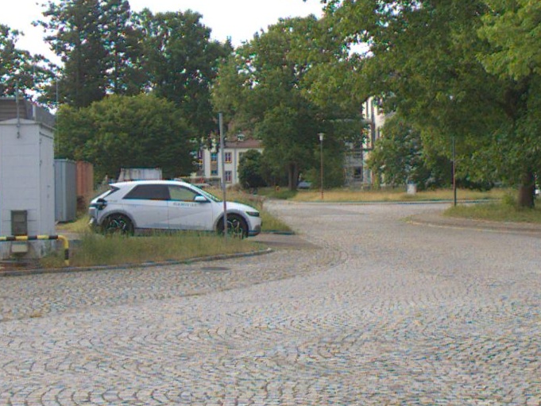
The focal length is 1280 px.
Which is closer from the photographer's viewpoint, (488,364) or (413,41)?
(488,364)

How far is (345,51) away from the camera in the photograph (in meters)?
52.2

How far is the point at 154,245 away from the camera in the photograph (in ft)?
89.6

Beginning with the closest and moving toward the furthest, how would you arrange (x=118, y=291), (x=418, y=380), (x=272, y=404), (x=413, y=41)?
1. (x=272, y=404)
2. (x=418, y=380)
3. (x=118, y=291)
4. (x=413, y=41)

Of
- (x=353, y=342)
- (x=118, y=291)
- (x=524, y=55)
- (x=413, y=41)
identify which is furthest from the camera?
(x=413, y=41)

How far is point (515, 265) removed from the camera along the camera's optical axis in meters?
23.7

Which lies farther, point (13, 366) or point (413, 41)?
point (413, 41)

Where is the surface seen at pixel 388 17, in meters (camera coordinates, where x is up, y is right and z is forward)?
(6.56, 4.34, 47.35)

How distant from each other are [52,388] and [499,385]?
3552 mm

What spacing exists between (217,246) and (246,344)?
52.4 ft

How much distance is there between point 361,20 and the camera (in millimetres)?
45587

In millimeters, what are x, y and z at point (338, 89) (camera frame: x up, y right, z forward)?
(4377, 2747, 51732)

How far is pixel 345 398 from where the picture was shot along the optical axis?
958 cm

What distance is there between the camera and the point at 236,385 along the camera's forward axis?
10061mm

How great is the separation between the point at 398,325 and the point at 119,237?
1598 centimetres

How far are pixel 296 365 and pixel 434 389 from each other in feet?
4.97

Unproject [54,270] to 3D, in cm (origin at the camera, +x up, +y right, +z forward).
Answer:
(-121, -405, 2422)

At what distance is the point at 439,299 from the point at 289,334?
3.83m

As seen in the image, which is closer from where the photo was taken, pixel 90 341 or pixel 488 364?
pixel 488 364

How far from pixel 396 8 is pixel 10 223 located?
2509 cm

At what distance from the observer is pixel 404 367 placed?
36.5 feet

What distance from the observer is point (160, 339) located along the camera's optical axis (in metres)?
13.1

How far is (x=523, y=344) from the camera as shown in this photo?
12750mm
